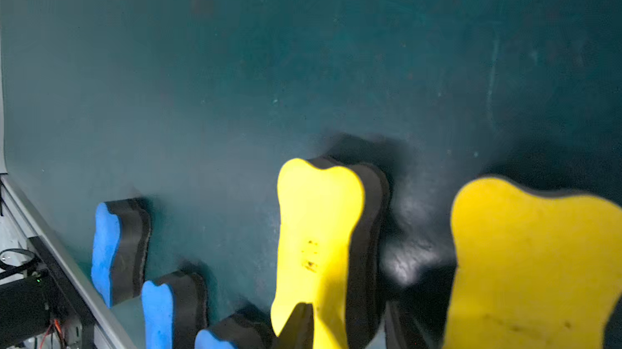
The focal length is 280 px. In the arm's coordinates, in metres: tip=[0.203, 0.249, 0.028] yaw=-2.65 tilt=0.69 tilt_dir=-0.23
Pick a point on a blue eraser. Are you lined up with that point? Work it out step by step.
Blue eraser: at (121, 216)
Spot straight below the gripper: (353, 326)
Error right in the image ≈ -0.183 m
Error up in the image ≈ 0.015 m
Image right, in the arm's axes = (cos(yaw), sin(yaw)) = (cos(-2.65), sin(-2.65)) = (-0.882, -0.472)
Image up, in the arm's axes = (-sin(yaw), cos(yaw)) = (0.472, -0.882)
Move = error right × image right + error up × image up = -0.183 × (-0.882, -0.472) + 0.015 × (0.472, -0.882) = (0.168, 0.073) m
New position = tip + move = (0.203, 0.249) + (0.168, 0.073) = (0.371, 0.322) m
Distance to move = √(0.168² + 0.073²) = 0.183 m
Lined up (within 0.02 m)? 0.183 ≥ 0.02, so no
